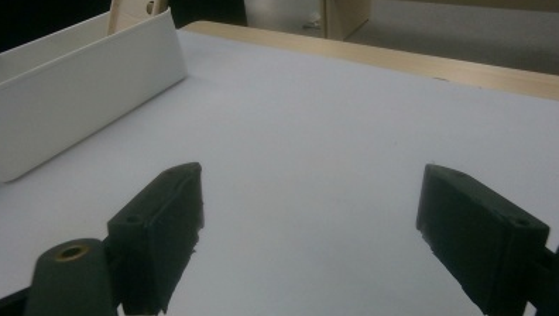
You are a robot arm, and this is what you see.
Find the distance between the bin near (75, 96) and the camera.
The bin near (75, 96) is at a depth of 0.342 m.

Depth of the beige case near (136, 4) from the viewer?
The beige case near (136, 4) is at a depth of 0.414 m.

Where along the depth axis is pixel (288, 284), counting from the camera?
Along the camera's viewing axis, pixel (288, 284) is 0.210 m out.

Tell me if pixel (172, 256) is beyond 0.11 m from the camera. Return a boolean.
false

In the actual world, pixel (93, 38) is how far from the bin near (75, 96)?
The real-world distance between pixel (93, 38) and the bin near (75, 96) is approximately 0.127 m.

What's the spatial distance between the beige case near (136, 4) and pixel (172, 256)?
The actual distance between the beige case near (136, 4) and pixel (172, 256) is close to 0.442 m.

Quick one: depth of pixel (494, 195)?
Seen from the camera, pixel (494, 195) lies at a depth of 0.073 m.

